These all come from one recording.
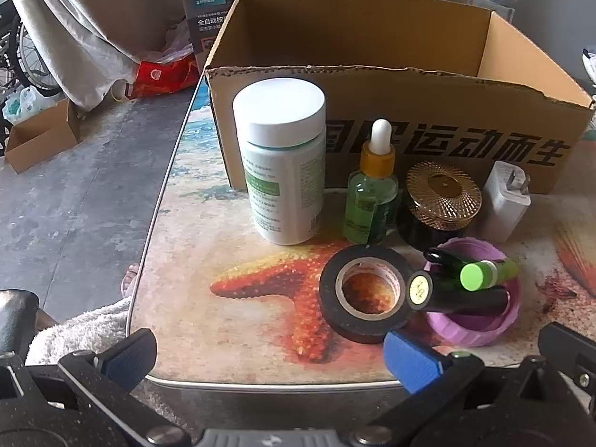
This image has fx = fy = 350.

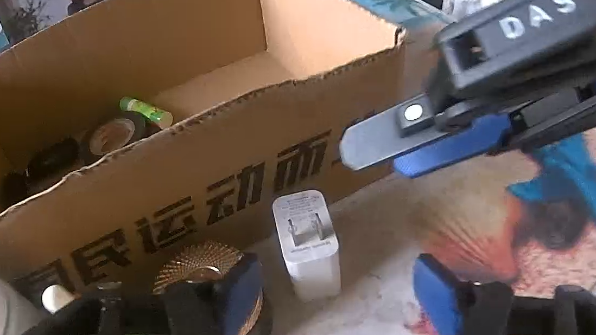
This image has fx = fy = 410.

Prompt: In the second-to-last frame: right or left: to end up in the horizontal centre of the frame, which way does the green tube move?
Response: left

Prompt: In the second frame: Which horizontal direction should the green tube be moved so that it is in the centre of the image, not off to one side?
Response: right

